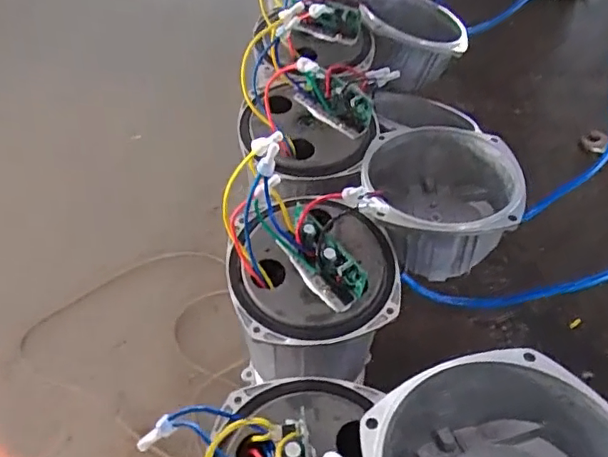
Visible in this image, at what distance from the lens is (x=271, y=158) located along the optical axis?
0.363m

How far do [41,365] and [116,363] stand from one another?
8.44 inches

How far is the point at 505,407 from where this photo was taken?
0.340 m

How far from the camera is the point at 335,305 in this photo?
398 mm

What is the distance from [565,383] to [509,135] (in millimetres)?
530

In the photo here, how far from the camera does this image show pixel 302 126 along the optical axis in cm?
51.9

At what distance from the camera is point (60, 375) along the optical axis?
57.70 inches

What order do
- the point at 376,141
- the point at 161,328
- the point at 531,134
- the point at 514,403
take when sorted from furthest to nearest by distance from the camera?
the point at 161,328 → the point at 531,134 → the point at 376,141 → the point at 514,403

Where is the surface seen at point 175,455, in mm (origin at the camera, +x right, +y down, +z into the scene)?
(-332, 588, 1381)

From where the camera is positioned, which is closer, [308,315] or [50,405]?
[308,315]

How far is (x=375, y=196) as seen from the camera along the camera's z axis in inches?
16.87

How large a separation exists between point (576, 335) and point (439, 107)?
12.64 inches

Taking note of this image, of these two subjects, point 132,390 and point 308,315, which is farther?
point 132,390

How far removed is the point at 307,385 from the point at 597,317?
17.34 inches

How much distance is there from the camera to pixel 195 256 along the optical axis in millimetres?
1710

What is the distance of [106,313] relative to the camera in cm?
158.6

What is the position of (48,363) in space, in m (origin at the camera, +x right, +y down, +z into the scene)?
(-0.718, 0.380, 1.498)

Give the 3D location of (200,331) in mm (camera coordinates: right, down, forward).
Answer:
(-297, 297, 1538)

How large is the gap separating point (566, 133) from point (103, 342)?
129.5 centimetres

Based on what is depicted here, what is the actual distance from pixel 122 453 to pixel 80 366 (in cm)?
27.1

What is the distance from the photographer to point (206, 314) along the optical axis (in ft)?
5.132

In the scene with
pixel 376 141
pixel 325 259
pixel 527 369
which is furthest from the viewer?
pixel 376 141

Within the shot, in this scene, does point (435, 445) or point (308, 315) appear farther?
point (308, 315)
